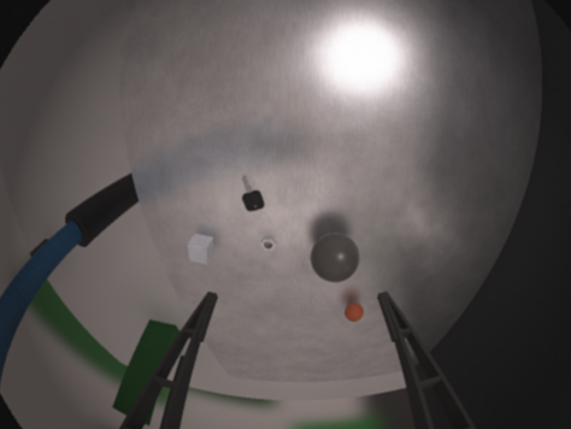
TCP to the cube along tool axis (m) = 0.144
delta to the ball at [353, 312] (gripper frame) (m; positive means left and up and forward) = [-0.101, -0.217, 0.147]
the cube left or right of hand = left
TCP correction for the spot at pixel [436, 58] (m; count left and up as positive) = [-0.176, 0.195]
